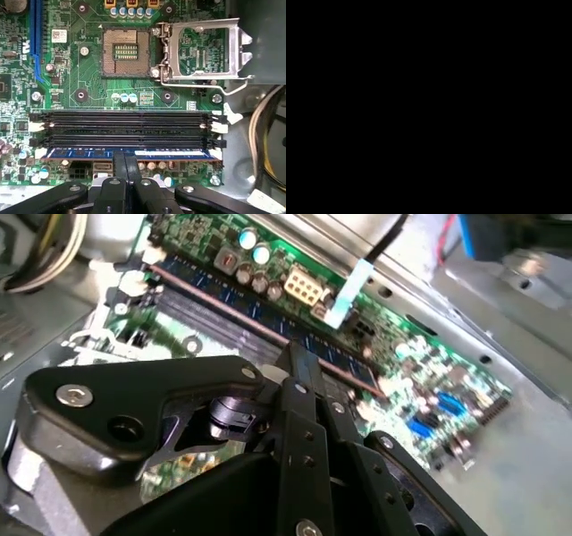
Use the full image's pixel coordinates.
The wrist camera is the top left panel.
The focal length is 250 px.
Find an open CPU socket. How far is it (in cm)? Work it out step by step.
Position in the image: (125, 52)
Opposite edges: (125, 29), (125, 77)
Apparent span = 77 - 29 = 48 px
Real span ~ 4.1 cm
Depth = focal length * real span / apparent span = 250 * 4.1 / 48 = 21.4 cm
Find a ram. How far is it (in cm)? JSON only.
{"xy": [169, 153], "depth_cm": 19.7}
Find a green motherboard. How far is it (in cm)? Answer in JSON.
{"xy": [88, 72], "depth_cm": 21.6}
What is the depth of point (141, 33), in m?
0.21
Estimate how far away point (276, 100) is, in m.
0.20
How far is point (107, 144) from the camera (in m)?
0.21
